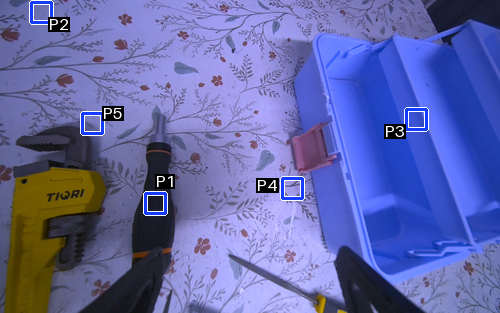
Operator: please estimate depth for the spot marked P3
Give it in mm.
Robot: 198
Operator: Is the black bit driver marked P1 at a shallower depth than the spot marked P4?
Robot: yes
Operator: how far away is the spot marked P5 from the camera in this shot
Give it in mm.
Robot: 194
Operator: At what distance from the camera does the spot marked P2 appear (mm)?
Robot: 211
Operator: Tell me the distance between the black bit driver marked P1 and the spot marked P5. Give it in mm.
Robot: 119
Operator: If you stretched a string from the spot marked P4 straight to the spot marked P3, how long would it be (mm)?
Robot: 159
